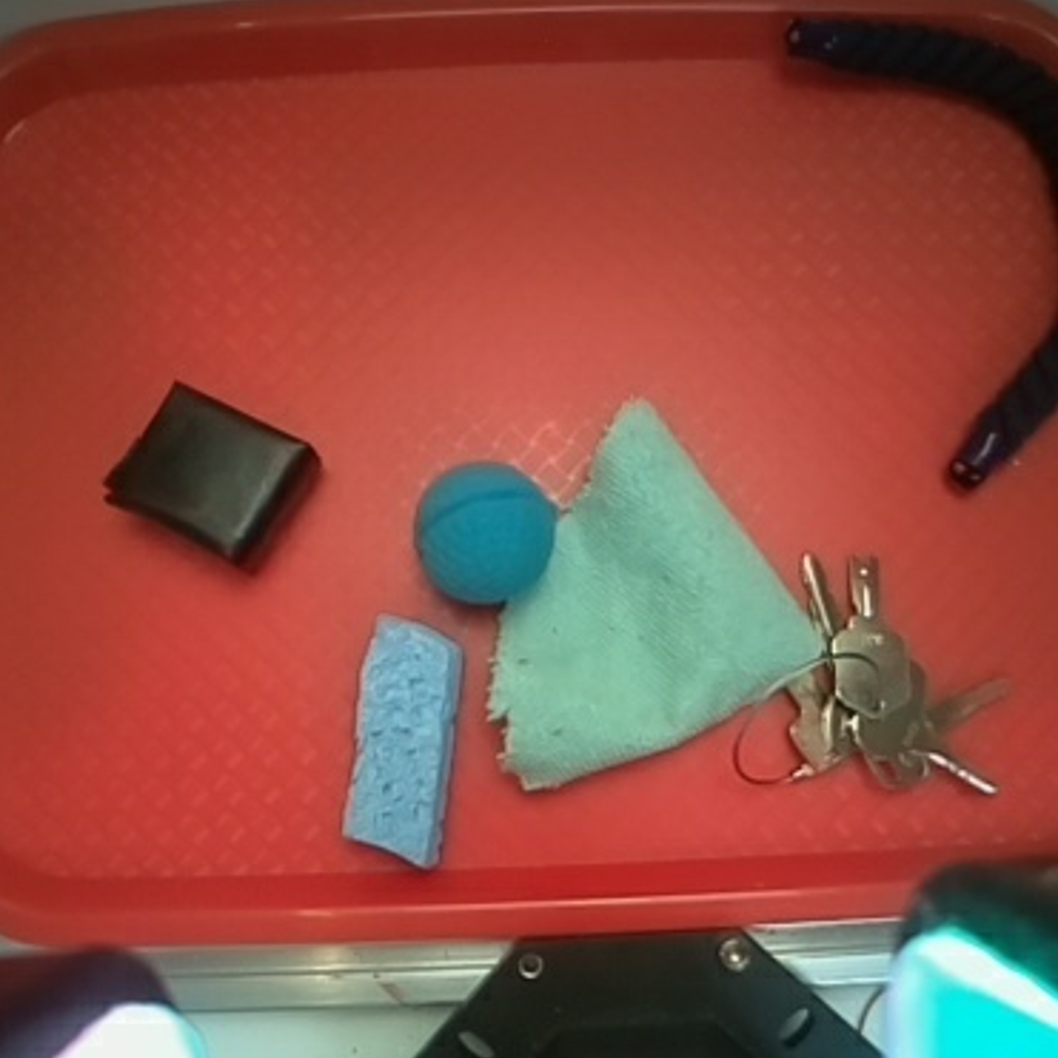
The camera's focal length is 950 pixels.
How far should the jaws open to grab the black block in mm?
I'd put it at 49 millimetres.

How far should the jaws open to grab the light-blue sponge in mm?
About 27 millimetres across.

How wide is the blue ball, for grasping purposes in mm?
Around 37 millimetres across.

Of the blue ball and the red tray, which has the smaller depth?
The blue ball, by the look of it.

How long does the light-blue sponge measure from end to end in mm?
Roughly 66 millimetres at its longest.

